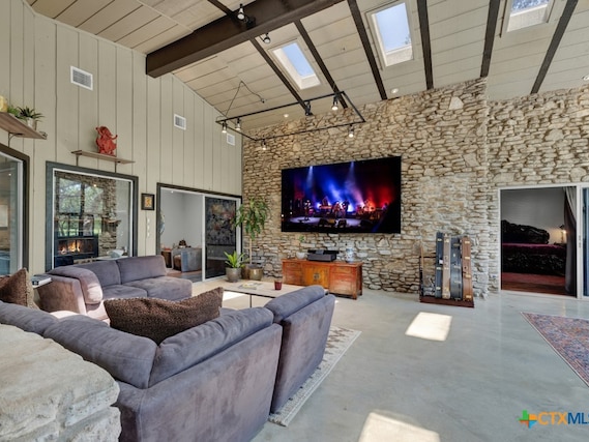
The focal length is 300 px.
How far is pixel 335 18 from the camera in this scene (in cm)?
424

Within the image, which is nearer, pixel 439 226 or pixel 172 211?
pixel 439 226

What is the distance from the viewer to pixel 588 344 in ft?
11.4

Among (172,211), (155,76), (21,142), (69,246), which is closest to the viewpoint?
(21,142)

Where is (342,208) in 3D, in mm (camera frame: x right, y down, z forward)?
(981, -262, 6349)

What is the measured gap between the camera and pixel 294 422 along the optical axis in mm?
2018

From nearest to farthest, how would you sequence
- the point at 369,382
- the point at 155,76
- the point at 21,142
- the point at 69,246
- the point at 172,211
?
the point at 369,382
the point at 21,142
the point at 69,246
the point at 155,76
the point at 172,211

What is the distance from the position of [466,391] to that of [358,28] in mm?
4574

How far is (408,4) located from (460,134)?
2.54 meters

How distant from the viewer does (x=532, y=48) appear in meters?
4.62

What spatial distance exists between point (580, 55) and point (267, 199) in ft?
19.5

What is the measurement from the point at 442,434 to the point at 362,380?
72cm

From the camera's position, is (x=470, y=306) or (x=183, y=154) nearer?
(x=470, y=306)

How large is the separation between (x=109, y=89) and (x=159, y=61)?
0.98 m

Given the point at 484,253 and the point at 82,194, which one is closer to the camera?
the point at 82,194

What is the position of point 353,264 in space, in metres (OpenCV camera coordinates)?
(1.08, 0.81, 5.62)

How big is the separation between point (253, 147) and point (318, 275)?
3759 millimetres

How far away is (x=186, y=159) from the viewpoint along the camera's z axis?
607 centimetres

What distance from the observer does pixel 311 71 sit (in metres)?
5.58

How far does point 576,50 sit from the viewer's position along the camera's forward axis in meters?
4.62

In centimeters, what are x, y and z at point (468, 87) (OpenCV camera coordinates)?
(308, -238, 549)

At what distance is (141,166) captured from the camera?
16.9 ft

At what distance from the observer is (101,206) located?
15.4 ft
